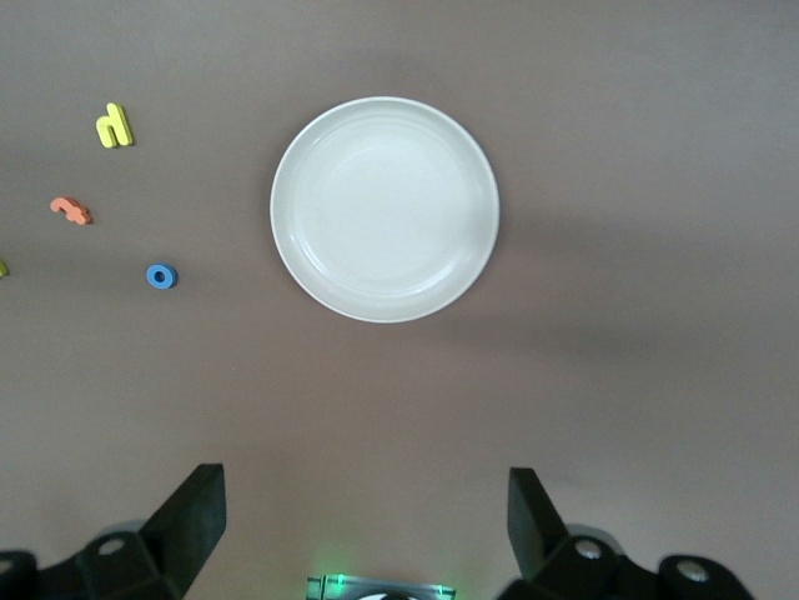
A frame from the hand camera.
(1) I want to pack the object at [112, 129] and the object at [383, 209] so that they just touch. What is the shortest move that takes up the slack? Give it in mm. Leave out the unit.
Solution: 128
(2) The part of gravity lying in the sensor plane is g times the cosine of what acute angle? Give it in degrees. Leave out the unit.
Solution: 68
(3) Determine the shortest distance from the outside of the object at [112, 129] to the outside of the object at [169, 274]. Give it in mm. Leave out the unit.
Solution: 107
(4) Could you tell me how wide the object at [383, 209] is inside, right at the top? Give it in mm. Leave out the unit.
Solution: 186
